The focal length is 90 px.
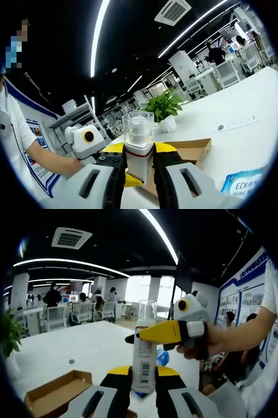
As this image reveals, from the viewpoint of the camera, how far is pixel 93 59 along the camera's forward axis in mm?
1793

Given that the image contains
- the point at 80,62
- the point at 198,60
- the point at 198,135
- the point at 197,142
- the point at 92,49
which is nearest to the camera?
the point at 197,142

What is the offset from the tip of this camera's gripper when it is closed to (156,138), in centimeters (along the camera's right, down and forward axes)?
(13.4, 25.5, 62.5)

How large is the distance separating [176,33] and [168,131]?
3.625 m

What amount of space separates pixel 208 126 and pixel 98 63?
2781 mm

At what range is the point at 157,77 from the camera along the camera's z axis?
5.424 meters

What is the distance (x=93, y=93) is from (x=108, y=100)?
1.767 meters

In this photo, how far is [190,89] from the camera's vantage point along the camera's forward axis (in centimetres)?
294.4

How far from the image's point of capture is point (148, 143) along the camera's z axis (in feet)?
0.296

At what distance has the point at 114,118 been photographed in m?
5.793

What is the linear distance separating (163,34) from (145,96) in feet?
11.843

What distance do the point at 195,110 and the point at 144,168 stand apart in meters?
0.839

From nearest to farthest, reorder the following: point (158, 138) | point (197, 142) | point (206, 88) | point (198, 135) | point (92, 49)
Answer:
point (197, 142) → point (198, 135) → point (158, 138) → point (92, 49) → point (206, 88)

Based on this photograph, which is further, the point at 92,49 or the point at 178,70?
the point at 178,70

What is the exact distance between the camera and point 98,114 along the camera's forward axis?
18.173 ft

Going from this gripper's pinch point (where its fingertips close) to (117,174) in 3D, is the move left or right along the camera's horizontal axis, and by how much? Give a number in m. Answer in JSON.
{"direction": "left", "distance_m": 0.028}

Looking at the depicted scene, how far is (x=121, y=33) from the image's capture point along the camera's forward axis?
167.9 centimetres

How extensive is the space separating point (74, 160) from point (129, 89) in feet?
18.381

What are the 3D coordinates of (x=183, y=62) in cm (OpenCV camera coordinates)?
(256.5, -236.8, 458.9)

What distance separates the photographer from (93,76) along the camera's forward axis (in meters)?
2.739

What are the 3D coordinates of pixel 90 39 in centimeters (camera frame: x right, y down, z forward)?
(-99.0, -128.2, 134.6)

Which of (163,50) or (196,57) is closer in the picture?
(163,50)

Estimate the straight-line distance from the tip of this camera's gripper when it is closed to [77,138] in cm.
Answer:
13.7

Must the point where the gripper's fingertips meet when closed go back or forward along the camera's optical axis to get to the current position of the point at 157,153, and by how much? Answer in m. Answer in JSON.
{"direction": "back", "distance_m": 0.047}

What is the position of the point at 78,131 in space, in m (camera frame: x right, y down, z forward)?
(-0.126, 0.059, 0.153)

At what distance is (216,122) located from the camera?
388 mm

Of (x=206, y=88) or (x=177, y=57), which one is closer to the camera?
(x=206, y=88)
